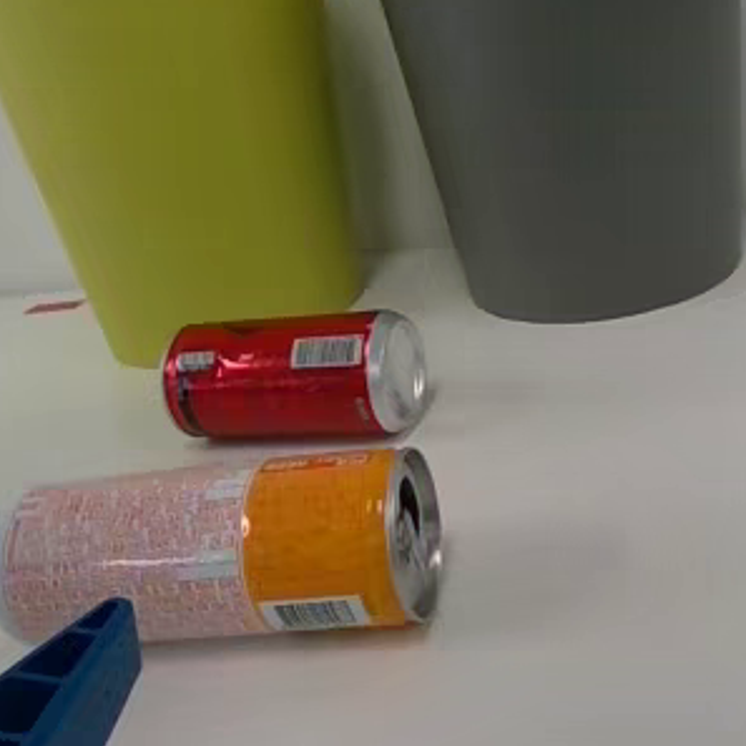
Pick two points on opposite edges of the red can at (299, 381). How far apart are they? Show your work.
Physical span: about 11.3 cm
Endpoints: (165, 392), (425, 372)
Span in the image = sqrt((425 - 165)^2 + (392 - 372)^2) = 261 px
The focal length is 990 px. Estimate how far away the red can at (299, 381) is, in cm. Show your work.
Depth = focal length * physical span / span in the image = 990 * 11.3 / 261 = 42.9 cm
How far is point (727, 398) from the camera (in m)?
0.401
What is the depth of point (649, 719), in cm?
24.7
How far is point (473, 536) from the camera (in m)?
0.340
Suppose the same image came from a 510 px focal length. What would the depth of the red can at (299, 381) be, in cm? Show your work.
Depth = focal length * physical span / span in the image = 510 * 11.3 / 261 = 22.1 cm
